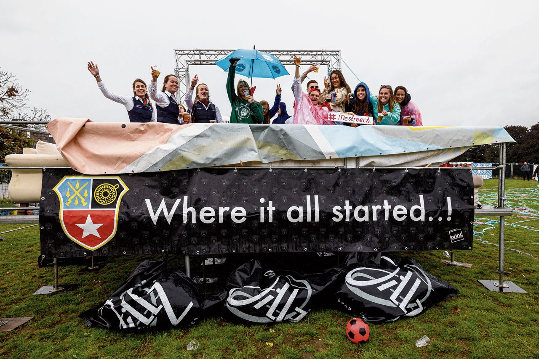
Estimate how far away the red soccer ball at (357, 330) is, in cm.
268.4
